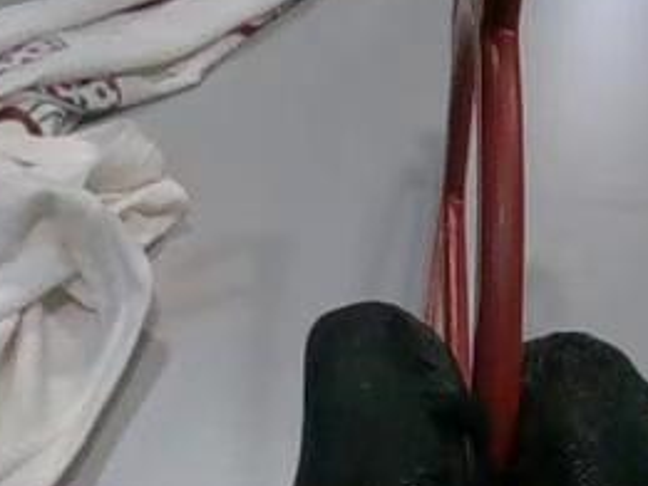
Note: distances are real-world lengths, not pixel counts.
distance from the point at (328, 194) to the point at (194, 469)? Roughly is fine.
It comes to 5 in.
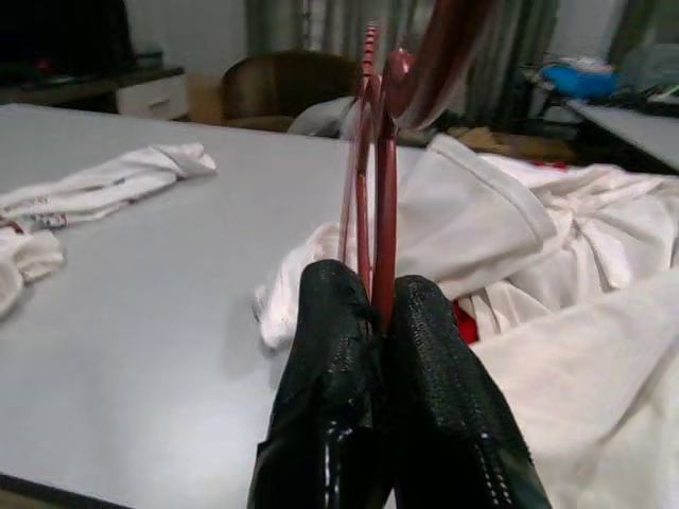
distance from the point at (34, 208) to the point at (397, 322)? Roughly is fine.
It comes to 19 in.
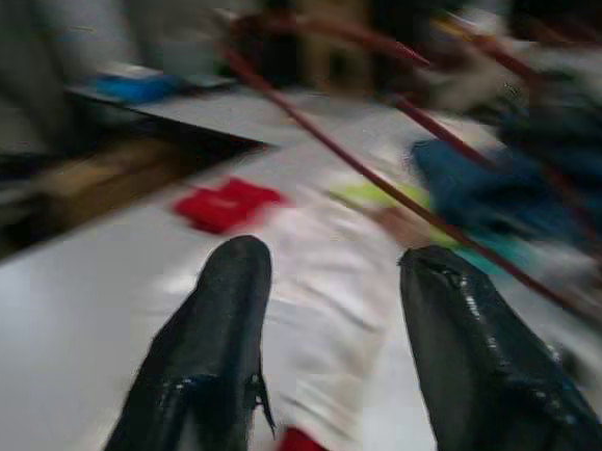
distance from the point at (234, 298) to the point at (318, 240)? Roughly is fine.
It comes to 13 in.
